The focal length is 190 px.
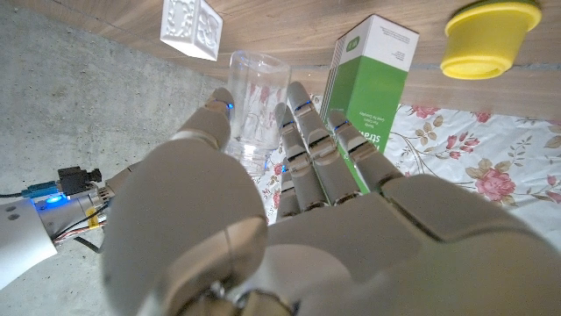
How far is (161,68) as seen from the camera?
29.15 inches

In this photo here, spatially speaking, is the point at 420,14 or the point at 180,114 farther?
the point at 180,114

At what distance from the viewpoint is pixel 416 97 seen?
42.6 cm

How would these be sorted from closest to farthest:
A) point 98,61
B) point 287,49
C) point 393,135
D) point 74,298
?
1. point 287,49
2. point 393,135
3. point 98,61
4. point 74,298

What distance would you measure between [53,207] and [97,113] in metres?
0.554

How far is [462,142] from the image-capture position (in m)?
0.446

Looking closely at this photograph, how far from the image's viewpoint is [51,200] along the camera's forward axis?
9.36 inches

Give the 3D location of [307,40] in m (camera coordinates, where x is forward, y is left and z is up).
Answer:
(0.283, -0.045, 0.163)

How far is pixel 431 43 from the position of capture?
0.704 feet

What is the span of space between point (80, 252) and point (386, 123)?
1.034 m

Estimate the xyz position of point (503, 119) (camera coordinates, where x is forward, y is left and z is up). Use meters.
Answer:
(0.404, -0.471, 0.083)

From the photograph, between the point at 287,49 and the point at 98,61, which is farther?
the point at 98,61

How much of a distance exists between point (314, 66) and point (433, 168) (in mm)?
377

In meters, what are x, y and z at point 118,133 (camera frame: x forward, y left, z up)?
(0.698, 0.564, 0.097)

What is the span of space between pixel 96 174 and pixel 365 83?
1.152 feet

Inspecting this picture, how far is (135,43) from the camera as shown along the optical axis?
0.580 metres

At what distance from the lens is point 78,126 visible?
62.0 centimetres

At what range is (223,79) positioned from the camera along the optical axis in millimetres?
852

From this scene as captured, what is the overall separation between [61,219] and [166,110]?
0.636 meters

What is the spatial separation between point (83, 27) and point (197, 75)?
0.354 m

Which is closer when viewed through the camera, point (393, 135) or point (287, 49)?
point (287, 49)

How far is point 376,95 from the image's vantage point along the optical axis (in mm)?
206

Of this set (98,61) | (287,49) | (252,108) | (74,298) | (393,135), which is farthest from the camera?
(74,298)
